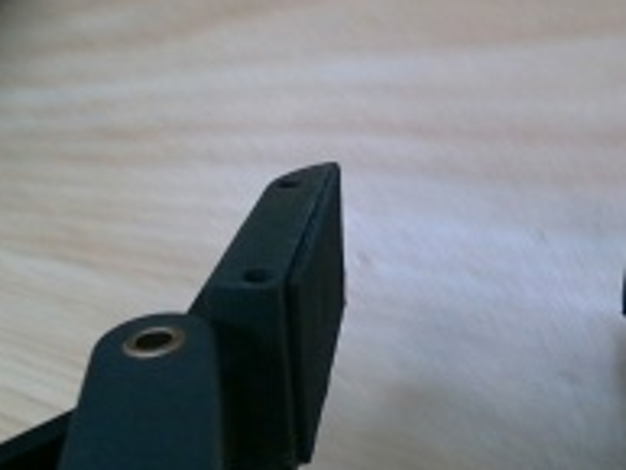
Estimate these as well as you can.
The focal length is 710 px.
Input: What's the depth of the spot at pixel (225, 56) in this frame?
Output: 6.8 inches
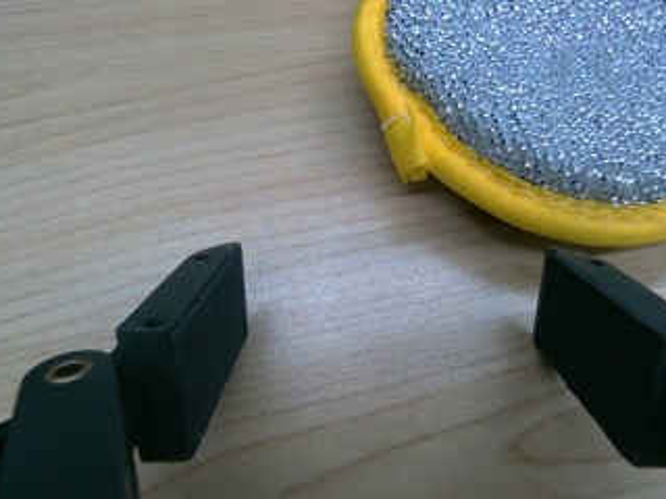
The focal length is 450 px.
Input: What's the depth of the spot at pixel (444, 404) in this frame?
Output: 4.0 inches
